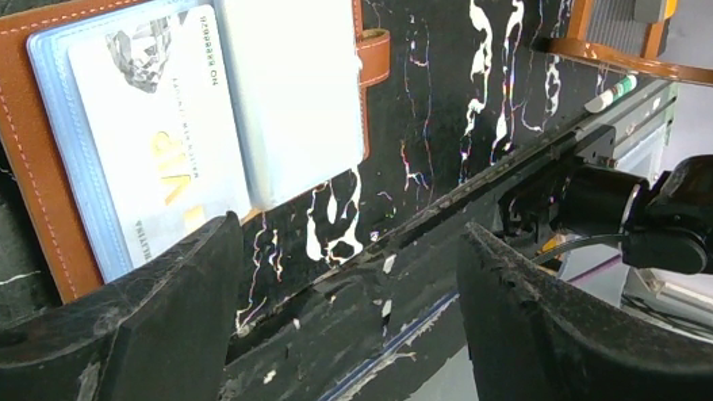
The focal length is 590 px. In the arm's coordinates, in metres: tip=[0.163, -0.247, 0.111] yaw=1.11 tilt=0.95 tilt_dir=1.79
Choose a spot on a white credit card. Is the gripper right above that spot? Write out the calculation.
White credit card: pixel (146, 64)
Spot straight below the gripper: (170, 154)
Offset right in the image ≈ -0.006 m
Offset up in the image ≈ 0.032 m
Image right, in the arm's axes = (cos(yaw), sin(yaw)) = (cos(1.11), sin(1.11)) = (0.445, 0.896)
Image up, in the arm's axes = (-sin(yaw), cos(yaw)) = (-0.896, 0.445)
Move = offset right * image right + offset up * image up = -0.006 * (0.445, 0.896) + 0.032 * (-0.896, 0.445) = (-0.031, 0.009) m
Goal = tip + move = (0.163, -0.247) + (-0.031, 0.009) = (0.132, -0.238) m
Distance to move = sqrt((-0.031)^2 + 0.009^2) = 0.032 m
Lined up (within 0.02 m)? 0.032 >= 0.02, so no
